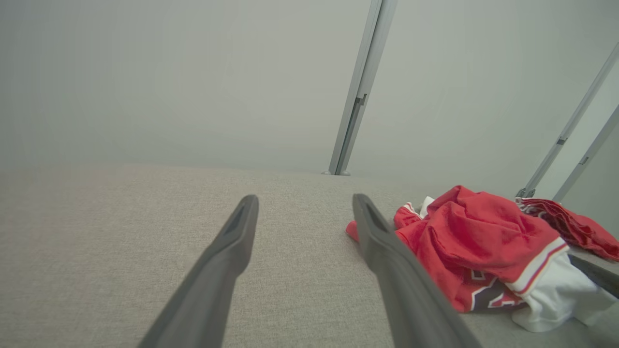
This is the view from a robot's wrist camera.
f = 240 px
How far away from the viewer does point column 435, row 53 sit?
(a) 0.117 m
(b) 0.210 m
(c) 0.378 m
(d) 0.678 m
(d)

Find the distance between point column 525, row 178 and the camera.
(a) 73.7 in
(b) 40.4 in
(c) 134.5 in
(b)

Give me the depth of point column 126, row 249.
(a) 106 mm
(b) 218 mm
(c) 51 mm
(b)

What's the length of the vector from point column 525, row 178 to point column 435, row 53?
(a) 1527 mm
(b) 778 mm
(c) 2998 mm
(b)

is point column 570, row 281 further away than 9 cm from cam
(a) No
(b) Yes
(b)

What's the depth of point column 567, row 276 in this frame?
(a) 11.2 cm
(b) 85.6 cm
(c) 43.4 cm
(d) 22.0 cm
(d)

